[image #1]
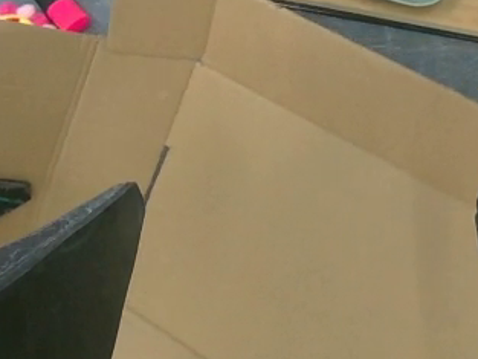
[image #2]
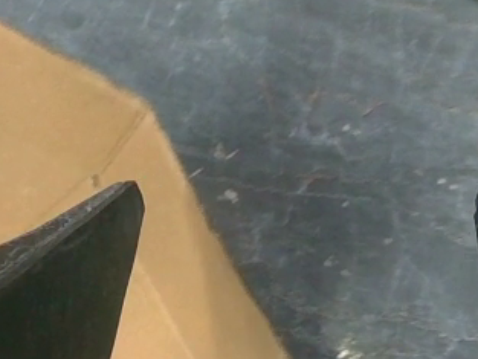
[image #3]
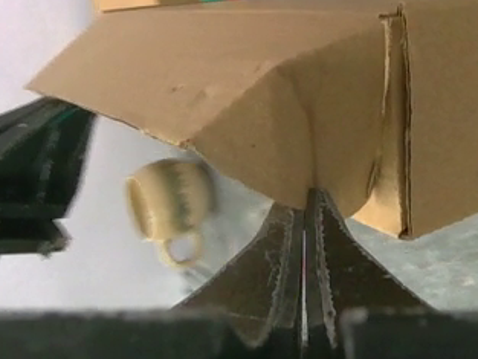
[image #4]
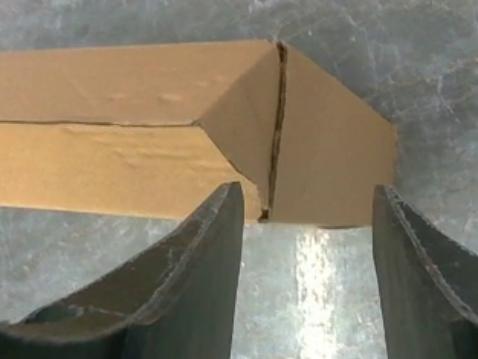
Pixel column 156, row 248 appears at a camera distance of 10.8 centimeters.
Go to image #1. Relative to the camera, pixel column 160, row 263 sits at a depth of 38.6 centimeters.
